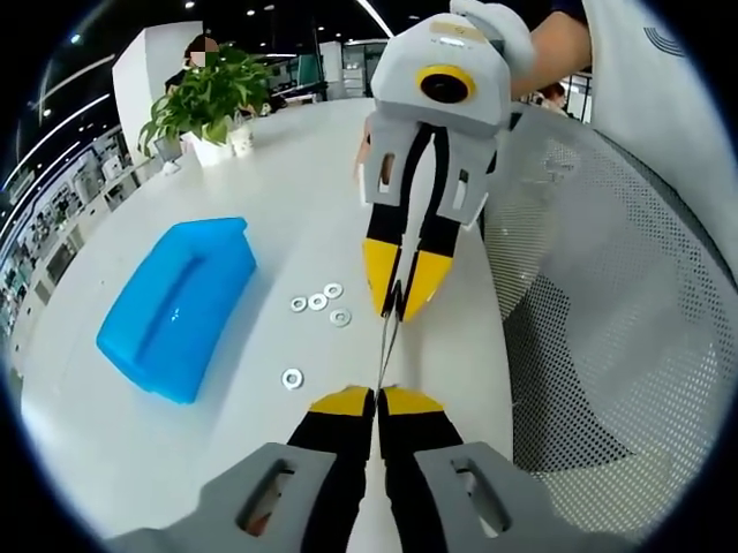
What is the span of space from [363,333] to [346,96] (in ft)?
19.589

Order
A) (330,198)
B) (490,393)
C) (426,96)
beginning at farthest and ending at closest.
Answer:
(330,198)
(490,393)
(426,96)

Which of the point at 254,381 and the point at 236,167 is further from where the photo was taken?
the point at 236,167

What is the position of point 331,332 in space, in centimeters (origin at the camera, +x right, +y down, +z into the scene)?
(-3.1, 4.0, 17.6)

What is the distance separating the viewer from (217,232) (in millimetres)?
205

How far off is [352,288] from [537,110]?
301 mm

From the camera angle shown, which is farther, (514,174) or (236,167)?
(236,167)

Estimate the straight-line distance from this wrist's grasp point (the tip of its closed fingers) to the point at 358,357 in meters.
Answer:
0.048

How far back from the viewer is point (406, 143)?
0.433ft

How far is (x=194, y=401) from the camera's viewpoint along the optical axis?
0.430ft

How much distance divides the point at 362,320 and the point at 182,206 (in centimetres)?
45.0

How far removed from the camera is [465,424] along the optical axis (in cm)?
12.4

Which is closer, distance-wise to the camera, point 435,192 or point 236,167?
point 435,192

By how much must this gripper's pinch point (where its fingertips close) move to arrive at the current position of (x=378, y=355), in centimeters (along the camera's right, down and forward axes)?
(0.0, -0.5, 4.7)

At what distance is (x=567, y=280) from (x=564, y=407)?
0.111 meters

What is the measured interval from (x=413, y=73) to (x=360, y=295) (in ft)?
0.534

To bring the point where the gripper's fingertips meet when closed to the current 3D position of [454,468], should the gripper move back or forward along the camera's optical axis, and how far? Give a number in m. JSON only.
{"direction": "back", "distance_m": 0.068}

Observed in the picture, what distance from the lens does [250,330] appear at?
0.583 ft

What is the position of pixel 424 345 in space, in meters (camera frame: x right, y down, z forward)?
(0.036, 0.047, 0.166)

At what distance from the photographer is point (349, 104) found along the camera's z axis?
110.9 cm

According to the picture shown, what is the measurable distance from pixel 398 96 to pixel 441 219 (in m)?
0.076

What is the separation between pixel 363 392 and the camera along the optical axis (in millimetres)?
101

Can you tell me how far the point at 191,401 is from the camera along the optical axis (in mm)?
129

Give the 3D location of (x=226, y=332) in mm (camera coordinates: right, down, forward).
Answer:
(-125, 46, 175)

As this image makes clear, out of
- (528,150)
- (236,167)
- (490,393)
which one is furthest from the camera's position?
(236,167)

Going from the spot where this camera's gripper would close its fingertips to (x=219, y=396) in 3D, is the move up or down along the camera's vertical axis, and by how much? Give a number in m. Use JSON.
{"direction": "down", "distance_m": 0.029}

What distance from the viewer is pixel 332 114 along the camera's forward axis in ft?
2.832
